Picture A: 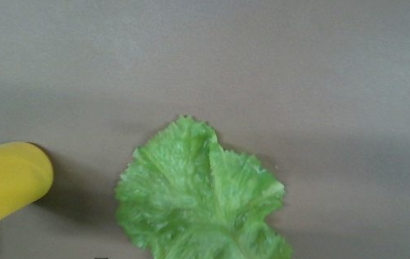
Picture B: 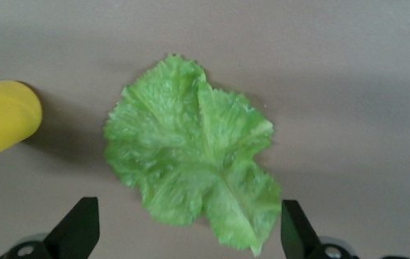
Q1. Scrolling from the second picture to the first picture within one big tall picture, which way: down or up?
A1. Up

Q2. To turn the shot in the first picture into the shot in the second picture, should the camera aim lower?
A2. Yes

